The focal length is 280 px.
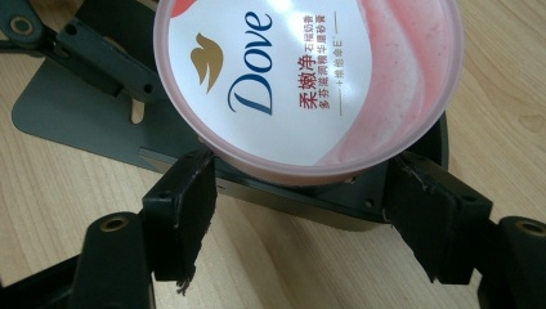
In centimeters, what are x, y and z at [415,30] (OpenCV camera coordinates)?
(4.6, -4.0, 8.9)

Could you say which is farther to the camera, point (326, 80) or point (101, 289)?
point (326, 80)

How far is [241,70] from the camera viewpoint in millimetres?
73

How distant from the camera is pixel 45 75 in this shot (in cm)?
16.6

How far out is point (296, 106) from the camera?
70mm

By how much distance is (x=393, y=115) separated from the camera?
7.6 centimetres

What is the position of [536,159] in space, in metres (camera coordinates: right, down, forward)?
(0.148, 0.003, 0.156)

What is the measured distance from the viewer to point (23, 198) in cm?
14.5

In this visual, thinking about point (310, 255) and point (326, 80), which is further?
point (310, 255)

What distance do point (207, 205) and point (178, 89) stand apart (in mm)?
36

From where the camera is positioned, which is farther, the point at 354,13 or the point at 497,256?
the point at 354,13

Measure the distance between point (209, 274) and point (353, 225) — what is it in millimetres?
72

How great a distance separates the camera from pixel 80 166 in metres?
0.151

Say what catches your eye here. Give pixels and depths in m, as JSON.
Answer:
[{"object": "jar", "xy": [309, 84], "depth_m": 0.071}]

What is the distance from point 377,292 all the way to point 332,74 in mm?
112

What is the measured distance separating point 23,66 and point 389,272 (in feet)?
0.787

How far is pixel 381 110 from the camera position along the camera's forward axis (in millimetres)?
70

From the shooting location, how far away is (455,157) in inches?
6.11
